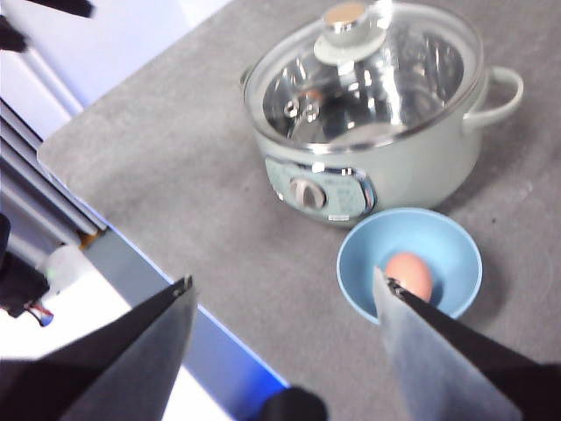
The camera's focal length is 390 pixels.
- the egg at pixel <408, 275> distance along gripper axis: 19.3 centimeters.
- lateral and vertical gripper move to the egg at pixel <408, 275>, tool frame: 10.9 centimeters to the right / 11.1 centimeters down.
